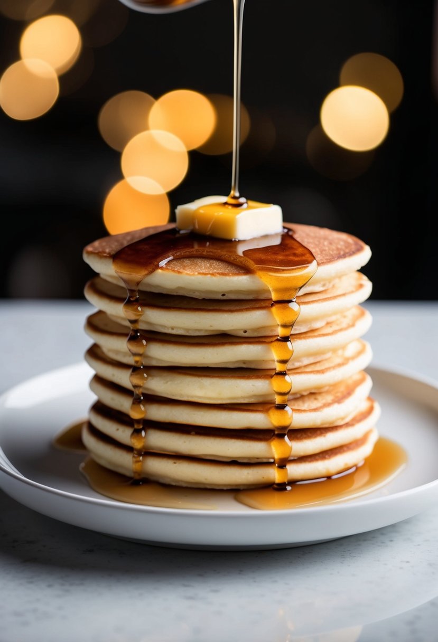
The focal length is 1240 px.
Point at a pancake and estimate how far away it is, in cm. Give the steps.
Pixel: (223, 469)
Endpoints: (92, 456), (357, 464)
Size in the image = √((357 − 92)² + (464 − 456)²) = 265 px
Actual size ≈ 10.2 cm
Depth = focal length × actual size / size in the image = 1240 × 10.2 / 265 = 47.7 cm
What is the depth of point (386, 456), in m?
0.514
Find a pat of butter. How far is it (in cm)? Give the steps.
Pixel: (229, 218)
Endpoints: (177, 216), (281, 222)
Size in the image = √((281 − 177)² + (222 − 216)²) = 104 px
Actual size ≈ 4.2 cm
Depth = focal length × actual size / size in the image = 1240 × 4.2 / 104 = 50.1 cm
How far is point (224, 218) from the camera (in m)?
0.493
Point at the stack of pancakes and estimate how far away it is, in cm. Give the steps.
Pixel: (232, 368)
Endpoints: (95, 373), (368, 362)
Size in the image = √((368 − 95)² + (373 − 362)²) = 273 px
Actual size ≈ 10.5 cm
Depth = focal length × actual size / size in the image = 1240 × 10.5 / 273 = 47.7 cm
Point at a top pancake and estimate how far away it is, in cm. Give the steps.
Pixel: (232, 275)
Endpoints: (95, 270), (369, 258)
Size in the image = √((369 − 95)² + (270 − 258)²) = 274 px
Actual size ≈ 10.5 cm
Depth = focal length × actual size / size in the image = 1240 × 10.5 / 274 = 47.5 cm
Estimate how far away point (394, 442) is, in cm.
53.2
